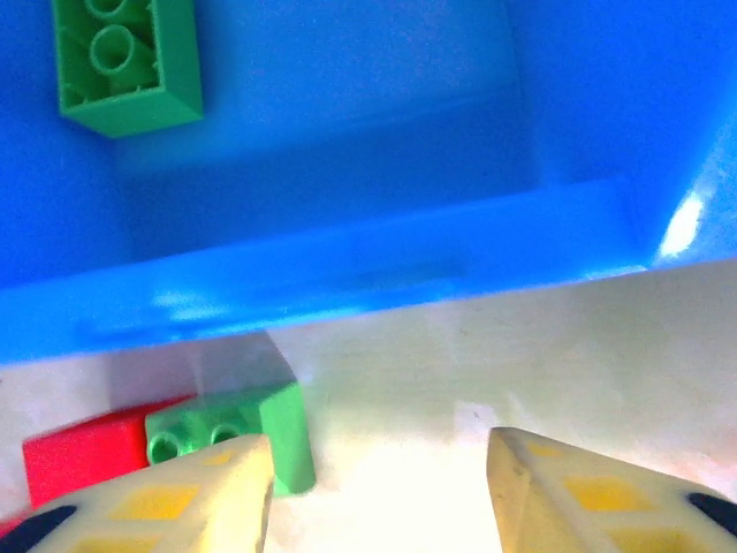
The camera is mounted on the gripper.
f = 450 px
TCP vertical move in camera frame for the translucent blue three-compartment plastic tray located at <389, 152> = up
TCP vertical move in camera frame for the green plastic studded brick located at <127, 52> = up
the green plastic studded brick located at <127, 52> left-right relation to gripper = left
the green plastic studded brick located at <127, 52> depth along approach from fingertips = 0.07 m
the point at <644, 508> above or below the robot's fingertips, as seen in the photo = below
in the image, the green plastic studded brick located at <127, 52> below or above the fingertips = above
